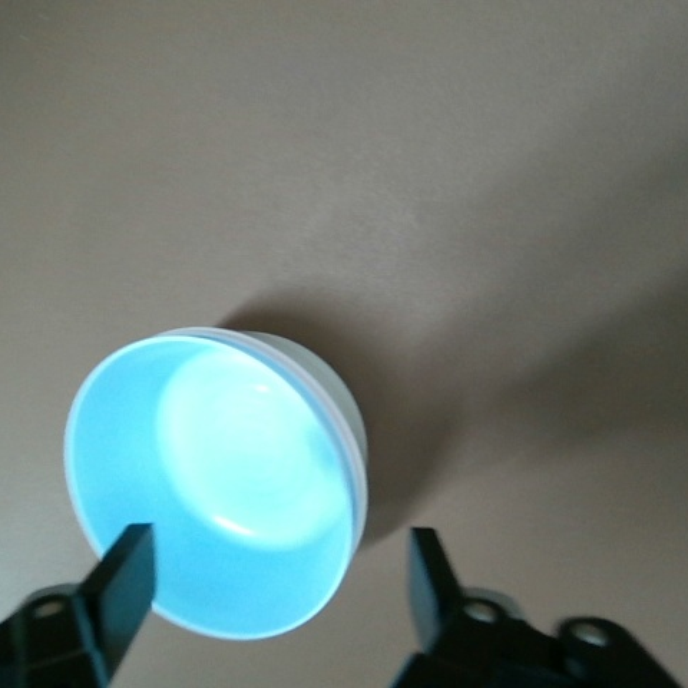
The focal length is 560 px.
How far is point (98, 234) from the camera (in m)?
0.269
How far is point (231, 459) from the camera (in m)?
0.246
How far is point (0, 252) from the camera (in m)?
0.292
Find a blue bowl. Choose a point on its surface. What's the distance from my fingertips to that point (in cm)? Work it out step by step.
Where the fingertips would meet: pixel (285, 548), depth ≈ 16.4 cm
Blue bowl: pixel (218, 479), depth ≈ 24.9 cm
Forward = object depth - fingertip depth = 24.9 - 16.4 = 8.5 cm
Right of the fingertips ≈ -3.6 cm
Down from the fingertips ≈ 0.0 cm
Distance = √(forward² + right² + down²) = √(8.5² + (-3.6)² + 0.0²) = 9.2 cm
